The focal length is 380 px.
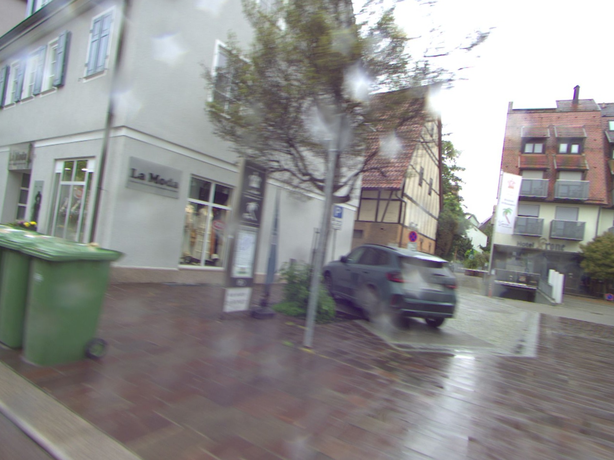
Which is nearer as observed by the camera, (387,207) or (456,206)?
(387,207)

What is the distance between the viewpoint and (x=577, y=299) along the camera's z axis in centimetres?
2492

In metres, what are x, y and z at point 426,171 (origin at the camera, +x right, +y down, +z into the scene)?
(7.40, -3.47, 23.26)

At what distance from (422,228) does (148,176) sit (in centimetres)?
1867

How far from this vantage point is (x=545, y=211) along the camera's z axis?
28.6m

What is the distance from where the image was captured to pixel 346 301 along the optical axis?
10475mm

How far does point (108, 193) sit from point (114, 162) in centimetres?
63

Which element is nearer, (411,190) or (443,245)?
(411,190)

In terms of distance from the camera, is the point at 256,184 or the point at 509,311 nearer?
the point at 256,184

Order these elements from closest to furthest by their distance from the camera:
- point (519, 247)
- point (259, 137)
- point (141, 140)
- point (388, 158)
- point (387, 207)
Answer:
1. point (259, 137)
2. point (388, 158)
3. point (141, 140)
4. point (387, 207)
5. point (519, 247)

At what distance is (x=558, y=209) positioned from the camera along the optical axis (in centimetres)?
2838

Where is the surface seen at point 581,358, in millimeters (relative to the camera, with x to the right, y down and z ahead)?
(5365, 2420, 7195)

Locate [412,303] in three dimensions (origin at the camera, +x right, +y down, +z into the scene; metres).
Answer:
(2.10, 1.40, 7.42)

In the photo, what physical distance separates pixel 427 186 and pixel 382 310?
17.8m

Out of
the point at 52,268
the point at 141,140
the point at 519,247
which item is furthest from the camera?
the point at 519,247

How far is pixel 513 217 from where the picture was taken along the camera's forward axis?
25.7m

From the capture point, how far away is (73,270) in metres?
3.52

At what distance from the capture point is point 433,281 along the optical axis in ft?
24.6

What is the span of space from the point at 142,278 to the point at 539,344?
8.89m

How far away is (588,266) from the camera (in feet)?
84.1

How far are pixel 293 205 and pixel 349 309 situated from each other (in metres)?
4.07

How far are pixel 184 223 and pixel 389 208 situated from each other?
12.9 meters

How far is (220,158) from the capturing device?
960 cm
